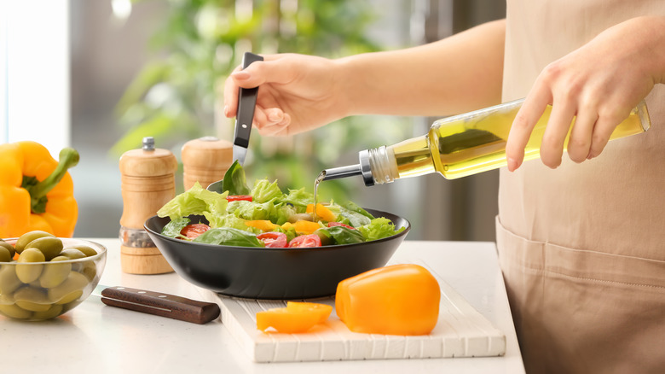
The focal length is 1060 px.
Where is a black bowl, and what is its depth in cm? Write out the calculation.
Pixel: (273, 263)
Endpoints: (170, 263), (385, 263)
Apparent size = 385 - 170 = 215 px
Real size ≈ 19.2 cm
Depth = focal length * real size / apparent size = 1060 * 19.2 / 215 = 94.7 cm
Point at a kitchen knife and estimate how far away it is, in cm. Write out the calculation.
Pixel: (159, 304)
Endpoints: (94, 292), (218, 315)
Apparent size = sqrt((218 - 94)^2 + (315 - 292)^2) = 126 px
Real size ≈ 11.6 cm
Depth = focal length * real size / apparent size = 1060 * 11.6 / 126 = 97.6 cm
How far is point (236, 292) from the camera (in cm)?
96.7
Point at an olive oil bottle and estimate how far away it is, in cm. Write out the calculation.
Pixel: (462, 145)
Endpoints: (321, 173), (646, 112)
Apparent size = sqrt((646 - 321)^2 + (173 - 112)^2) = 331 px
Real size ≈ 29.9 cm
Depth = focal length * real size / apparent size = 1060 * 29.9 / 331 = 95.8 cm
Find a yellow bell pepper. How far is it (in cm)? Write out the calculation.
Pixel: (390, 300)
Endpoints: (335, 303), (440, 299)
Apparent size = sqrt((440 - 335)^2 + (303 - 299)^2) = 105 px
Real size ≈ 8.7 cm
Depth = focal length * real size / apparent size = 1060 * 8.7 / 105 = 87.8 cm
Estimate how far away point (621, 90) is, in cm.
88.3
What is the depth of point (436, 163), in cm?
97.0
